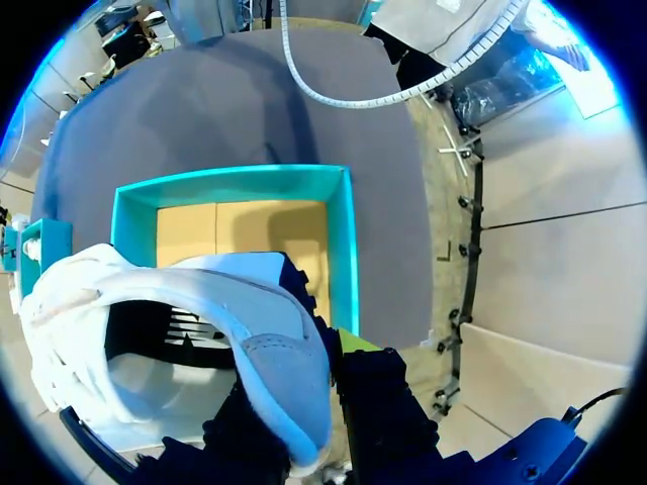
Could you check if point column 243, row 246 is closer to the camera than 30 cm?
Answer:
No.
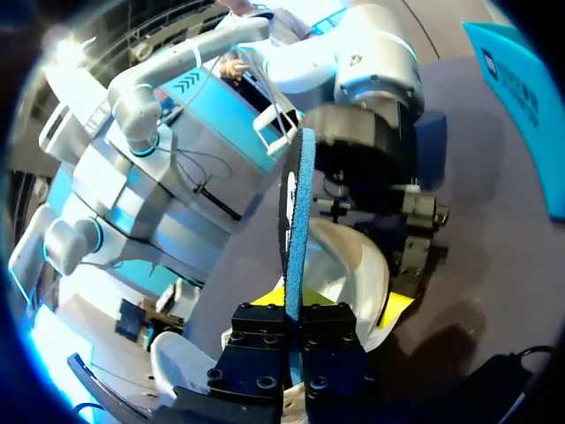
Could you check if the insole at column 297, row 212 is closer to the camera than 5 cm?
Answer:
No.
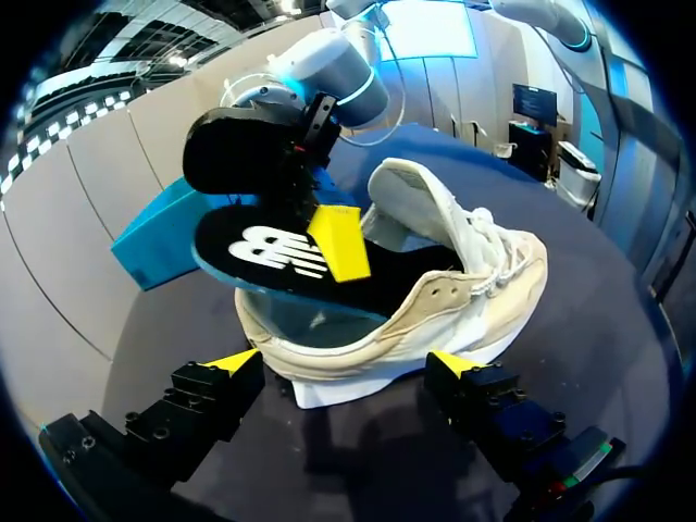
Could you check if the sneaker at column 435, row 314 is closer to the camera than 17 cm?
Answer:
Yes.
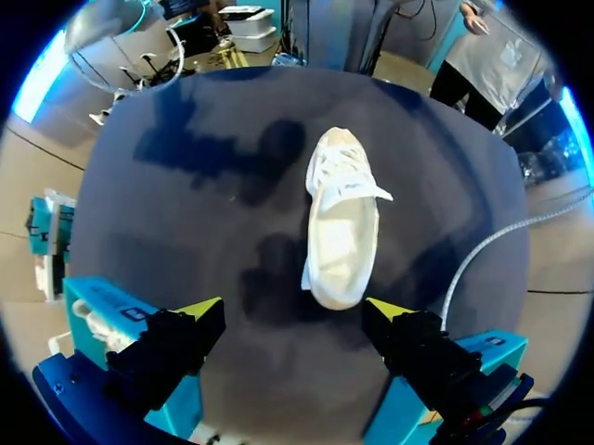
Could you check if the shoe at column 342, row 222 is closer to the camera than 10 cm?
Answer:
No.
